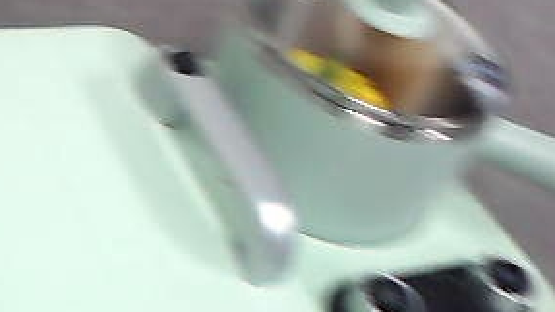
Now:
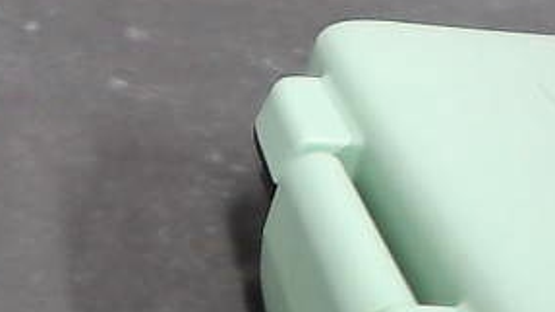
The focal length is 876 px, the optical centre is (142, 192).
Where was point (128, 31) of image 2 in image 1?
out of view
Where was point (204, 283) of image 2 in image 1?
out of view
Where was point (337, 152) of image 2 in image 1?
out of view
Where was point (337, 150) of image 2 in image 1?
out of view
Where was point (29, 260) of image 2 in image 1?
out of view
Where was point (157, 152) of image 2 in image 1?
out of view
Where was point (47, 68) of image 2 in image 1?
out of view
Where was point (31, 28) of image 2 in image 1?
out of view
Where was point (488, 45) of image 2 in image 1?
out of view
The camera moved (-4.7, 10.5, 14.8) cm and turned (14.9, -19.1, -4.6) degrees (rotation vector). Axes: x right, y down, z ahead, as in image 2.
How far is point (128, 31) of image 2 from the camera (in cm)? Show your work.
In image 1: out of view, so can't triangulate
Estimated depth ≈ 53.1 cm
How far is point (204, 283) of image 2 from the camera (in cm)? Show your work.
In image 1: out of view, so can't triangulate
Estimated depth ≈ 33.5 cm
